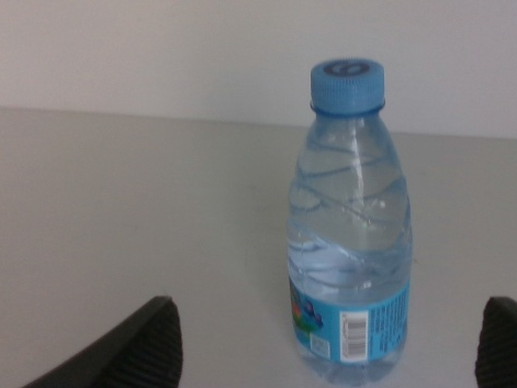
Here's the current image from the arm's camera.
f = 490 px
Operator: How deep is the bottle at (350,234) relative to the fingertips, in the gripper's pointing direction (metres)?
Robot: 0.113
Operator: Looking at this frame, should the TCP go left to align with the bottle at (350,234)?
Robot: No.
